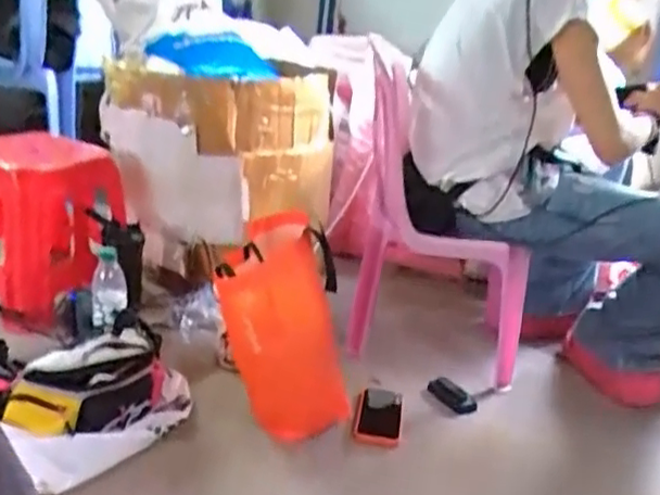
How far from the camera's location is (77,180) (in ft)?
5.053

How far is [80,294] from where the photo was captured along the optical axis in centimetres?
136.2

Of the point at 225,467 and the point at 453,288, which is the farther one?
the point at 453,288

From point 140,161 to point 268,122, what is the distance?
34.8cm

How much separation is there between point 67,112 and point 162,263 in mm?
750

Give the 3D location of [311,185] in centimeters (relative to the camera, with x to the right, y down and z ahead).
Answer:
(-4.7, -15.5, 172.2)

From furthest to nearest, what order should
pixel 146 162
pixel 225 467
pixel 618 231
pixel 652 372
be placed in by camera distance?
pixel 146 162, pixel 652 372, pixel 618 231, pixel 225 467

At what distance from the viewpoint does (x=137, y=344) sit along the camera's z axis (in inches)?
47.08

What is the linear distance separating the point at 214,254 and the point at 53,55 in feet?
3.111

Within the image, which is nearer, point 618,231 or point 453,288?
point 618,231

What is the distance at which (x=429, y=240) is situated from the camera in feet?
4.480

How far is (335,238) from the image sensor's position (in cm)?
208.0

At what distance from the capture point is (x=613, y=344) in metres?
1.421

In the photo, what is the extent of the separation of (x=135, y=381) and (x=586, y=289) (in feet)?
3.305

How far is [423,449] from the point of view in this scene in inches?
48.00

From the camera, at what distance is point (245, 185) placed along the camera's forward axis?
5.234ft

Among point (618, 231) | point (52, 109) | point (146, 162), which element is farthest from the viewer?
point (52, 109)

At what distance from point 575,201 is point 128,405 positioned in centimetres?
84.2

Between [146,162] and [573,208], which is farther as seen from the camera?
[146,162]

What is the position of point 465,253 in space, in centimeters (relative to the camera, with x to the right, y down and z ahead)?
(26.2, 1.2, 134.6)

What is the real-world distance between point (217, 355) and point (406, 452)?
1.445 ft

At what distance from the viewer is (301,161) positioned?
172.5cm

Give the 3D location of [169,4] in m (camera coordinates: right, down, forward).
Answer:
(-0.376, -0.569, 1.630)
